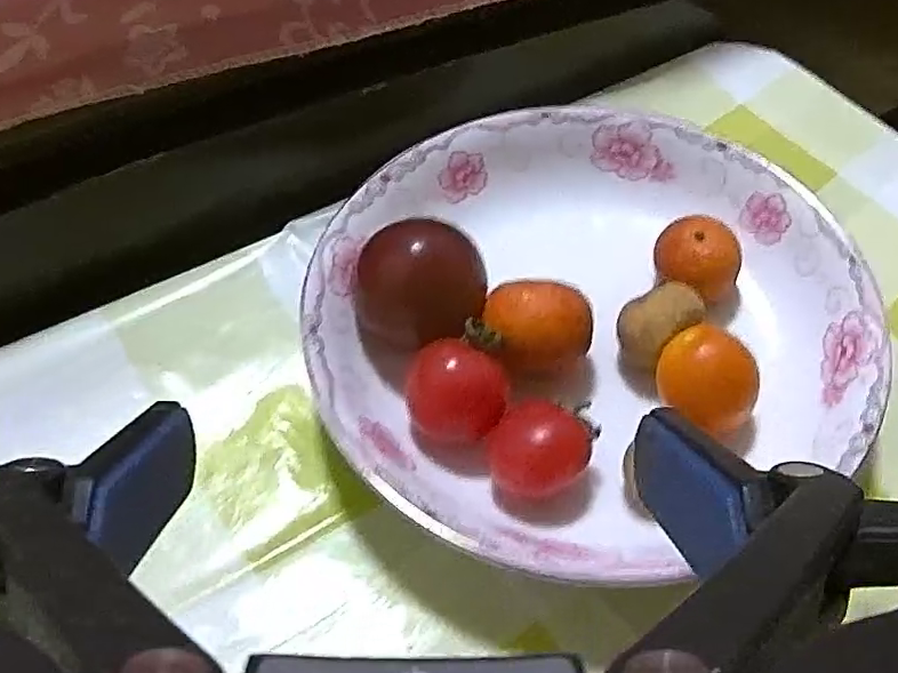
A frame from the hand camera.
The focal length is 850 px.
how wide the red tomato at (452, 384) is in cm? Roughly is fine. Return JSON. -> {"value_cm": 3}
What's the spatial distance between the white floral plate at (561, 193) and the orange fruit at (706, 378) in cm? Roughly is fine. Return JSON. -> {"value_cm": 11}
